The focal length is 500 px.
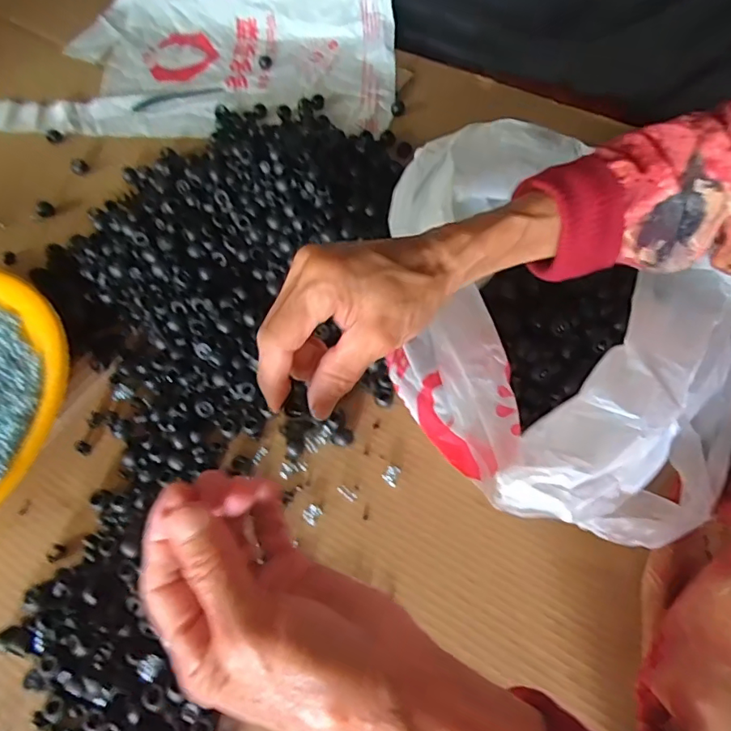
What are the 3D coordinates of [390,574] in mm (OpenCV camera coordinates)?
(17, 141, 348)

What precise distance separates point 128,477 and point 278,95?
43.4 cm

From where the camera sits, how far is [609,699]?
0.31m

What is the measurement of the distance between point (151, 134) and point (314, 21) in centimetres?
24.4

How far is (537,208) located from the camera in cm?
27.3

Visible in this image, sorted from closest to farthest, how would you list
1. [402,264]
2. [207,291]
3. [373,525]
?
[402,264], [373,525], [207,291]

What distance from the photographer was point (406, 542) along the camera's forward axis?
1.169 feet

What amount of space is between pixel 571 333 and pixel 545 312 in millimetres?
24

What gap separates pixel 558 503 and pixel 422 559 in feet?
0.45

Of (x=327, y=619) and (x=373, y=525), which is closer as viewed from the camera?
(x=327, y=619)

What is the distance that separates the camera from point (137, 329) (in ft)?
1.39

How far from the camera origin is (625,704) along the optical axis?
312mm

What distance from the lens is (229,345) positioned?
1.293 feet

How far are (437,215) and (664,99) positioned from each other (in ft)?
1.04

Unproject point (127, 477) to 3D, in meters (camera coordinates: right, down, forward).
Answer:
(-0.177, 0.083, 0.376)

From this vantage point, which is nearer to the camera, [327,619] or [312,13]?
[327,619]

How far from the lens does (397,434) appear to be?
1.290 ft

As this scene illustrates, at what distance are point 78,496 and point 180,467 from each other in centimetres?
7.9

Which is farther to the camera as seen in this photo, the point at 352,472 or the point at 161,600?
the point at 352,472

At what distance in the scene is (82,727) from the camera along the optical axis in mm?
305

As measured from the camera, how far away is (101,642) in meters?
0.32

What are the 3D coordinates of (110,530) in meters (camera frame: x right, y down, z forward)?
(-0.179, 0.115, 0.356)

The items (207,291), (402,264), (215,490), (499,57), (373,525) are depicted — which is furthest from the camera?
(499,57)
